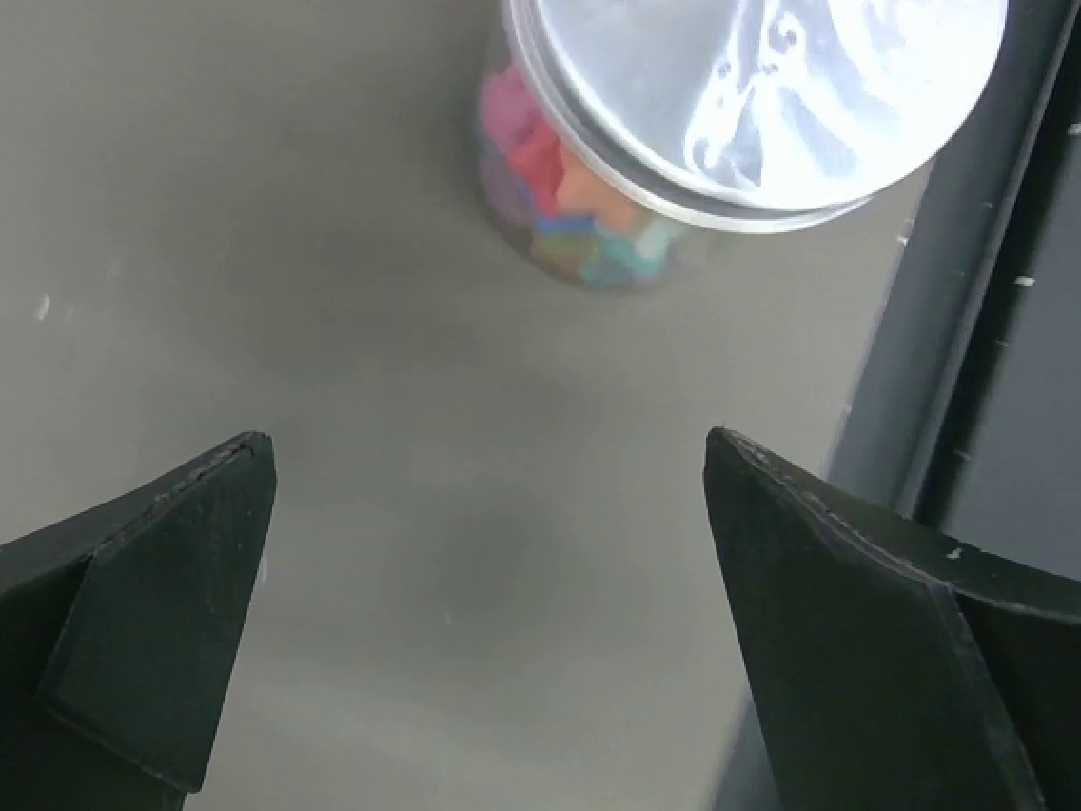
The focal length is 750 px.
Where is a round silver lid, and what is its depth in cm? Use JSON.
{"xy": [779, 50], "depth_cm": 11.9}
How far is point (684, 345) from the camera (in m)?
0.218
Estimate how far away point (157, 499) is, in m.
0.106
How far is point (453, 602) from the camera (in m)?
0.207
